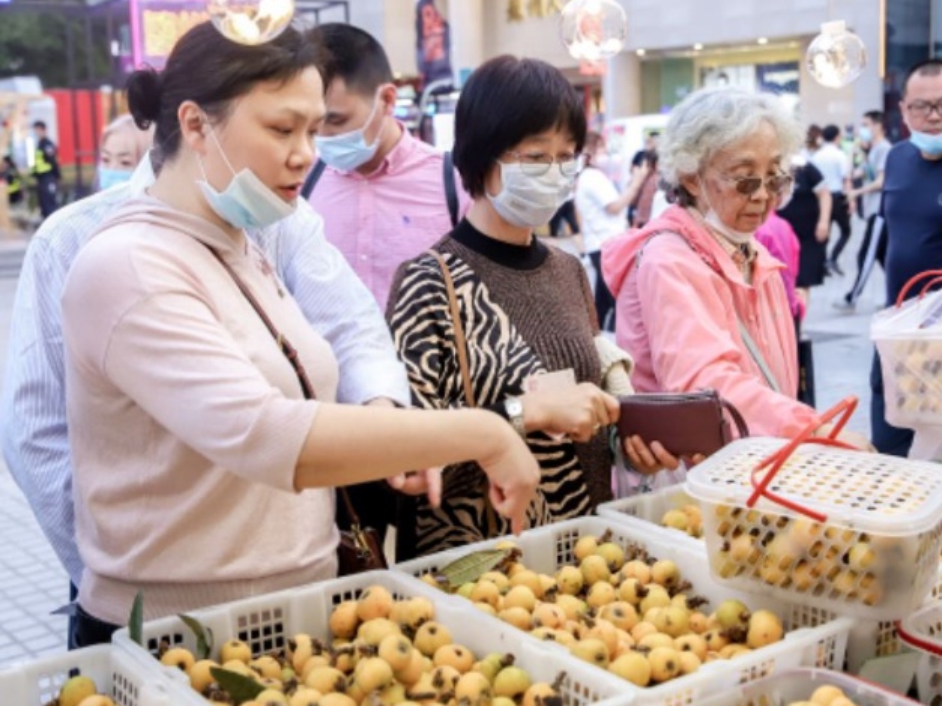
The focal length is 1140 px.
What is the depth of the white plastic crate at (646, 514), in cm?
234.6
